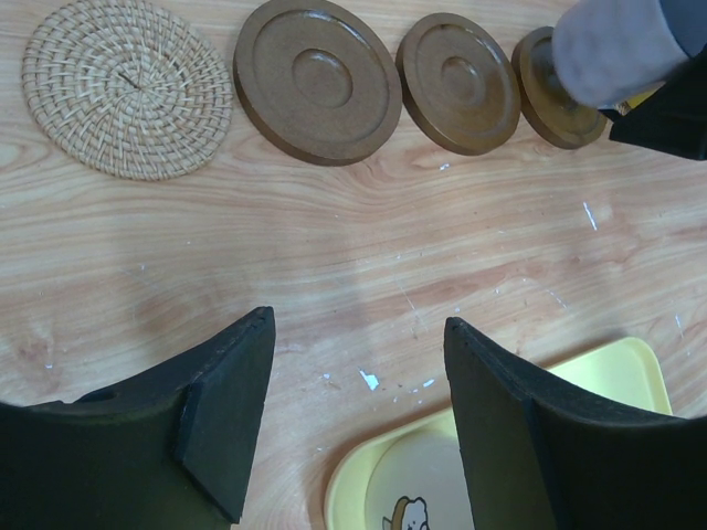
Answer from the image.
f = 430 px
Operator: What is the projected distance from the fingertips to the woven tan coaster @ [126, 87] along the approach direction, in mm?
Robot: 129 millimeters
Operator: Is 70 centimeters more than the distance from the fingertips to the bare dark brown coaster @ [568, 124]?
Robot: yes
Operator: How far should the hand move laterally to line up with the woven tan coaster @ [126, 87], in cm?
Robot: 12.3 centimeters to the left
